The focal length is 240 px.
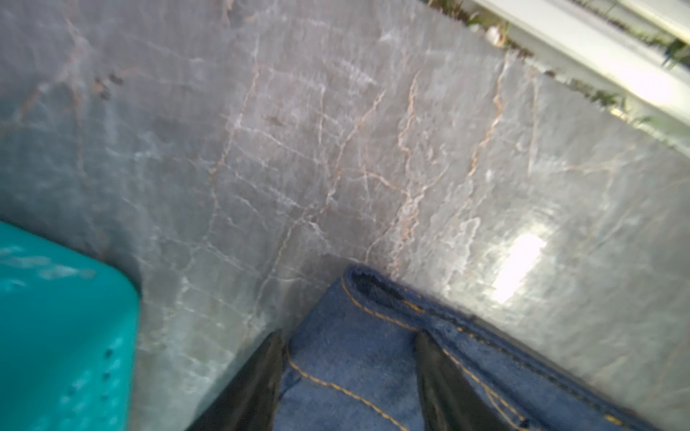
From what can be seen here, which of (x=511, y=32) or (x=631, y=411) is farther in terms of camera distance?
(x=631, y=411)

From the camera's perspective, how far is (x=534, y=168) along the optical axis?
7.7 cm

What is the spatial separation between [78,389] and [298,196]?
0.092m

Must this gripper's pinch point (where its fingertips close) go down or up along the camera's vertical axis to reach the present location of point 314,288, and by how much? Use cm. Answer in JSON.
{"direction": "up", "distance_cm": 2.0}

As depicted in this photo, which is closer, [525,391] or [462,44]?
[462,44]

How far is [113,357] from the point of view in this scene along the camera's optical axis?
9.2 centimetres

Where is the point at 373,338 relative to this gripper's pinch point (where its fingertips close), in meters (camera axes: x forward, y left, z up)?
(0.001, -0.012, 0.002)

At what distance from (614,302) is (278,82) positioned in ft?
0.448

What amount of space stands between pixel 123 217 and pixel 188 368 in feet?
0.234

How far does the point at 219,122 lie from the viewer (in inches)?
3.38

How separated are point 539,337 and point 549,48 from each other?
9.2cm

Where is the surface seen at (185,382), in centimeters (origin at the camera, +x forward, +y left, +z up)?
(11.7, 7.9, -7.9)

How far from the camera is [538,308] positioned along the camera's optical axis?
0.088 meters

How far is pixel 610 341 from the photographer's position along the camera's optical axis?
8.8cm

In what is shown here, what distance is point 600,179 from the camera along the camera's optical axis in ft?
0.250

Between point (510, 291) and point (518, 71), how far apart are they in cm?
6.9

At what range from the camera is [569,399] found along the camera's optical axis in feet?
0.307

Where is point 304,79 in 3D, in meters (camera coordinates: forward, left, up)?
(0.079, 0.014, 0.039)

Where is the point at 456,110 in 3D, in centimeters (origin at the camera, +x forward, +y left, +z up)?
(7.6, -3.4, 2.9)

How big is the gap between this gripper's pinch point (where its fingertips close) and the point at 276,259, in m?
0.041

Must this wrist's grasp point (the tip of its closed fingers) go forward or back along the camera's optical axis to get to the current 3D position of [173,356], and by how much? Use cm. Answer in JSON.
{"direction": "forward", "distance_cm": 2.0}

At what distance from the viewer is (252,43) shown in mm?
79

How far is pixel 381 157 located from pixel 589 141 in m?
0.063

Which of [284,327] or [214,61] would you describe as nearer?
[214,61]

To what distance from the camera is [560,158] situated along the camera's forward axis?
0.249 feet
